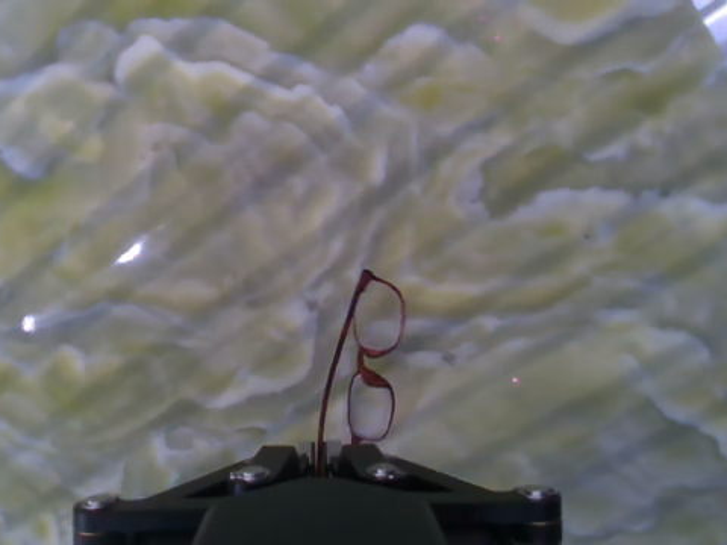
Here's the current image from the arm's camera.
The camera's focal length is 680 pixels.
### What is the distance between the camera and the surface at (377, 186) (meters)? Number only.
0.352

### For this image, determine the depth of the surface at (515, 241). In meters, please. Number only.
0.354

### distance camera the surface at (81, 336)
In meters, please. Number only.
0.401

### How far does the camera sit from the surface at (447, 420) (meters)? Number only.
0.393

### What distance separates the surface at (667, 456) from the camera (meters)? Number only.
0.385

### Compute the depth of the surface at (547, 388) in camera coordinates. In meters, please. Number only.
0.380

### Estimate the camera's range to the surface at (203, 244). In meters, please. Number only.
0.373

